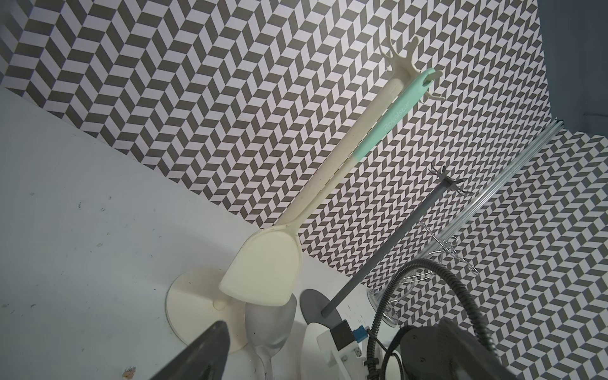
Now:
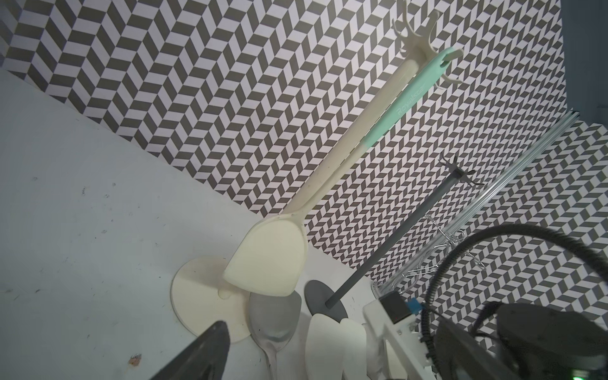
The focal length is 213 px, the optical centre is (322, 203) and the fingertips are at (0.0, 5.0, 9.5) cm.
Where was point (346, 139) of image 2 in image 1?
[338, 151]
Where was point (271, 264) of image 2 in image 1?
[266, 274]
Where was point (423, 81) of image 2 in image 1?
[407, 99]
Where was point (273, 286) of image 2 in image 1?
[268, 296]
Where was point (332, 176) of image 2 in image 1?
[324, 188]
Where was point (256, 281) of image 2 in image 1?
[252, 292]
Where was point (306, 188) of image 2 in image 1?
[299, 199]
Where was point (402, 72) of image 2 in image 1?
[389, 89]
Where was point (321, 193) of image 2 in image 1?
[314, 204]
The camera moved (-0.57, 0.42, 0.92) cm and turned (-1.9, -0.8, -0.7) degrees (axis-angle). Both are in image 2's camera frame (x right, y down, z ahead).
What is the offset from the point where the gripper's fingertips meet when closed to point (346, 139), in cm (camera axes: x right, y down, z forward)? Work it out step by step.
Match in image 1: (338, 151)
Lens distortion: small
With the camera's turn undone = (338, 151) rotated by (1.9, 0.8, 0.7) degrees = (342, 144)
Parallax in y = 144 − 139 = 5 px, too small to triangulate
Estimated depth ≈ 24.0 cm
Right of the camera ≈ 2.7 cm
Down from the camera ≈ -6.9 cm
From the fingertips = (right, down, depth) − fingertips = (2.7, -6.9, 24.0) − (0.0, 5.0, 9.5) = (2.7, -11.9, 14.5) cm
Would the fingertips close on that exact spot? no
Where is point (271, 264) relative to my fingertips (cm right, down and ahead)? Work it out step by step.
Match in image 1: (266, 274)
Lens distortion: small
With the camera's turn undone = (266, 274) rotated by (1.9, 0.8, 0.7) degrees = (269, 265)
Parallax in x = 269 − 271 = -2 px, too small to triangulate
Estimated depth ≈ 26.2 cm
Right of the camera ≈ -6.2 cm
Down from the camera ≈ 7.0 cm
From the fingertips = (right, down, depth) − fingertips = (-6.2, 7.0, 26.2) − (0.0, 5.0, 9.5) = (-6.2, 2.0, 16.7) cm
Would the fingertips close on that exact spot? no
